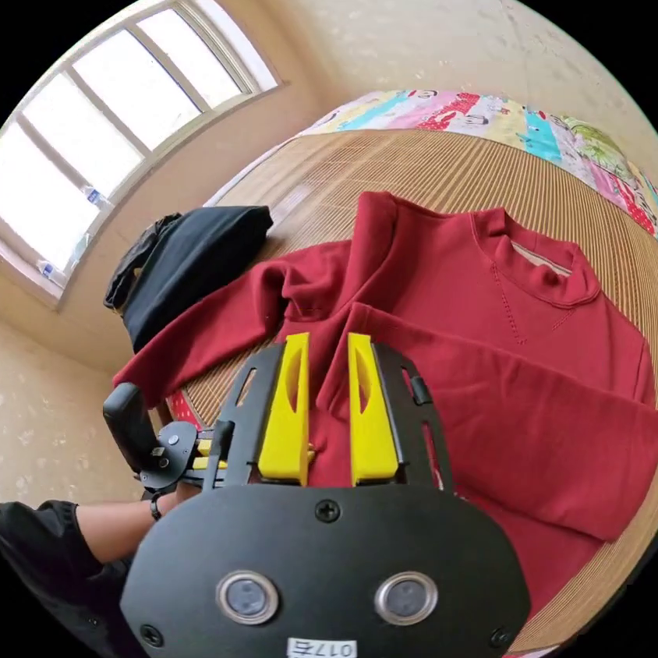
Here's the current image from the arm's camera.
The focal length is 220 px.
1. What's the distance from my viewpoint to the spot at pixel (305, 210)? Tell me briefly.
About 40cm.
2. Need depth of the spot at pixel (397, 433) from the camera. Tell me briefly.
Maybe 7cm.
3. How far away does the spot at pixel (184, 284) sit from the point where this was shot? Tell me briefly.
32cm or so.
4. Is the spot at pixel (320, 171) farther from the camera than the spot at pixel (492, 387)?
Yes
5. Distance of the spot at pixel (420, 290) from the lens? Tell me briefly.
Around 22cm.
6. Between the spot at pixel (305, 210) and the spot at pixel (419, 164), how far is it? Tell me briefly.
approx 26cm
